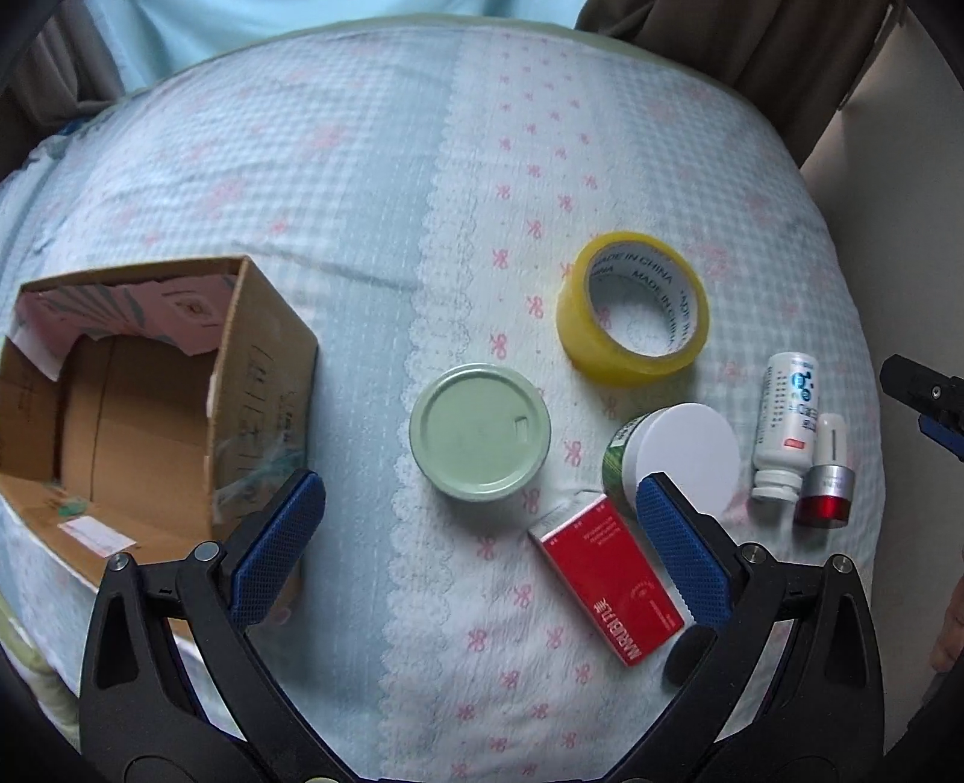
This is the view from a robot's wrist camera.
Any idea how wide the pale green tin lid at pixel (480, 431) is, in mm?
The width across the pale green tin lid at pixel (480, 431) works out to 67 mm.

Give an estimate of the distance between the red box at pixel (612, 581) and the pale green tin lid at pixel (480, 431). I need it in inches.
Straight-line distance, the red box at pixel (612, 581) to the pale green tin lid at pixel (480, 431): 4.1 in.

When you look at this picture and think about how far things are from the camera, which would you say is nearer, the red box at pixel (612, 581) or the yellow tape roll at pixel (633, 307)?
Of the yellow tape roll at pixel (633, 307) and the red box at pixel (612, 581), the one nearer the lens is the red box.

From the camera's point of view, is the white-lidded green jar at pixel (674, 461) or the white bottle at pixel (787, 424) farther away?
In this photo, of the white bottle at pixel (787, 424) and the white-lidded green jar at pixel (674, 461), the more distant one is the white bottle.

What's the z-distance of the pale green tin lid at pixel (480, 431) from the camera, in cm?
The z-distance from the camera to the pale green tin lid at pixel (480, 431) is 17.7 cm.

